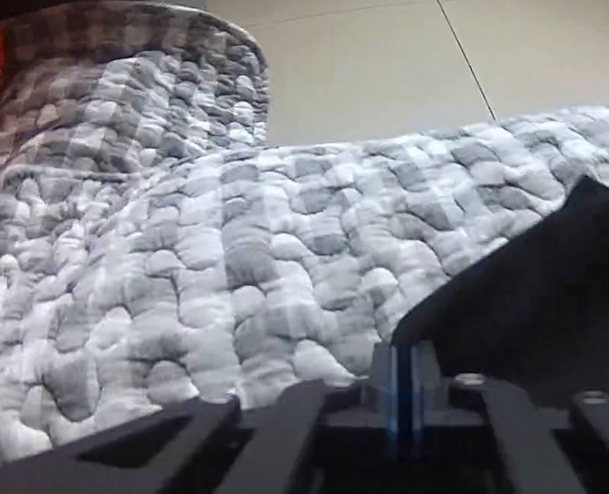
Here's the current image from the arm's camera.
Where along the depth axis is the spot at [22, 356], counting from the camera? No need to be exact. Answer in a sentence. Relative to the camera, the spot at [22, 356] sits at a depth of 0.18 m.
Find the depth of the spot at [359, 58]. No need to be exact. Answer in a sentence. From where the picture was taken, the spot at [359, 58] is about 1.06 m away.
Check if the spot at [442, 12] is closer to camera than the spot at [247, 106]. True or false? False
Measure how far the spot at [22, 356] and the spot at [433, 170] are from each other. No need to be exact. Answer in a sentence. The spot at [22, 356] and the spot at [433, 170] sit about 0.18 m from each other.
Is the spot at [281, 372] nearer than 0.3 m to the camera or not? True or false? True
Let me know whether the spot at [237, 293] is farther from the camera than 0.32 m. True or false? False
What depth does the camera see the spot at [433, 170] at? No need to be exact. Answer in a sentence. The z-distance from the camera to the spot at [433, 170] is 0.23 m.
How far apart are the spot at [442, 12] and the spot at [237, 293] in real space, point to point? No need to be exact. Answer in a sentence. As the crow flies, the spot at [442, 12] to the spot at [237, 293] is 1.14 m.
